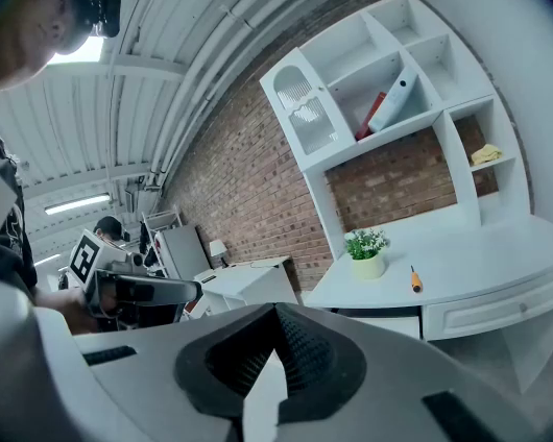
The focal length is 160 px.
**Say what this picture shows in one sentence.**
It shows a fisheye view from a gripper facing a white desk and shelf unit by a brick wall, with people and equipment off to the left.

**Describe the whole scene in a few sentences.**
A wide-angle, tilted view shows a white desk with shelves above it against a brick wall, holding a potted plant, an orange-handled tool, a yellow cloth and a couple of binder-like items. To the left, people are partly visible, with a black device and a black-and-white square marker in front of them. Gripper parts fill the bottom of the picture, and a white ceiling with pipes and bright lights is overhead.

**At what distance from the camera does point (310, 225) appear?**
I'd estimate 1.21 m.

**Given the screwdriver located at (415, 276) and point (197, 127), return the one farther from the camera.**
Point (197, 127) is the farther one.

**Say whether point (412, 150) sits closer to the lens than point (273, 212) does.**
yes

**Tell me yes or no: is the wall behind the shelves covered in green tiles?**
No, the wall behind the shelves is brick.

